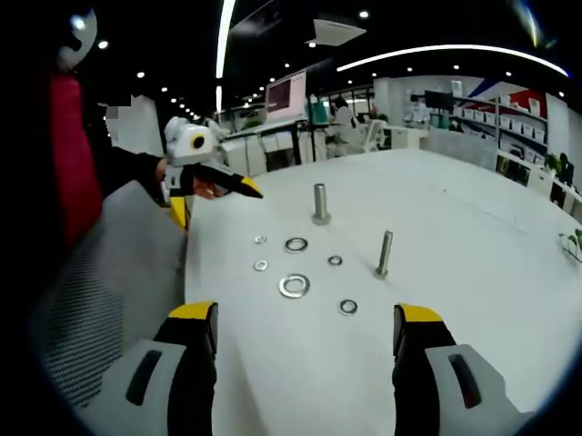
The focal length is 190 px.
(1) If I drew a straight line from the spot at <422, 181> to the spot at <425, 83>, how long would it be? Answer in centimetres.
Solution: 484.4 centimetres
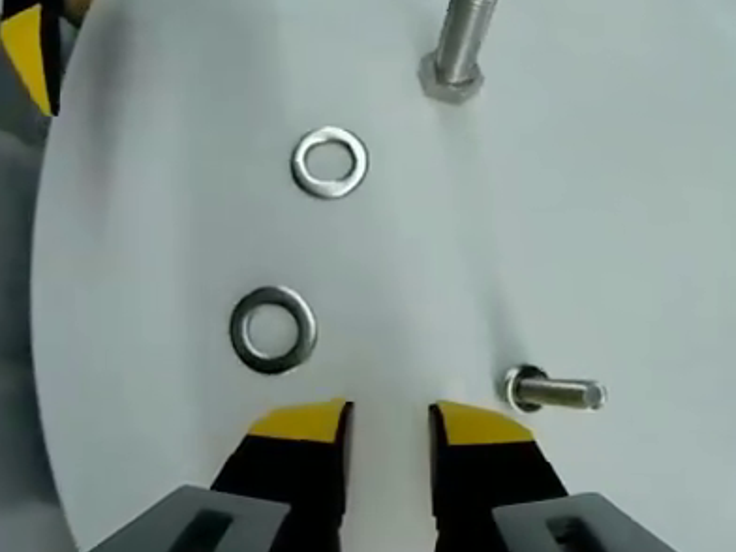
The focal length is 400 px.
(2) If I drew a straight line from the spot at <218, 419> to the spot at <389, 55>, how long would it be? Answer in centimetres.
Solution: 19.6 centimetres
